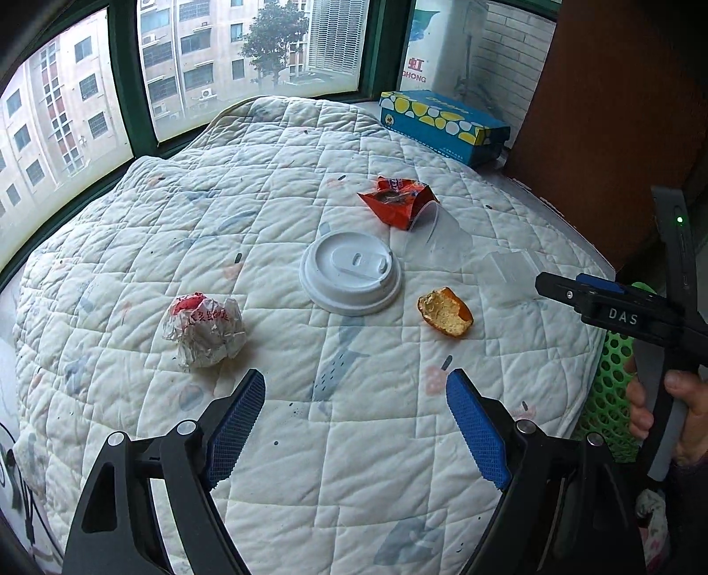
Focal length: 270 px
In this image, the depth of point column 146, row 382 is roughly 173mm.
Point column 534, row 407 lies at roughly 186mm from the camera.
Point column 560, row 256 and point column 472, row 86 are 911mm apart.
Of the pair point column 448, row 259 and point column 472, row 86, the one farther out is point column 472, row 86.
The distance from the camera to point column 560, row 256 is 300mm.
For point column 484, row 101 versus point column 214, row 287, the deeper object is point column 484, row 101.
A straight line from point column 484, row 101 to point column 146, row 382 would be 1305mm long.
